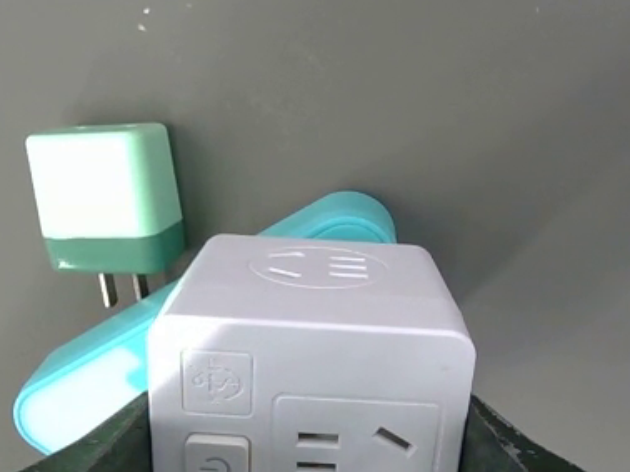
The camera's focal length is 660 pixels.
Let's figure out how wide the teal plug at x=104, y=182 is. Approximately 4.5 centimeters.
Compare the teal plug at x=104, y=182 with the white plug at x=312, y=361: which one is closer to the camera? I'd say the white plug.
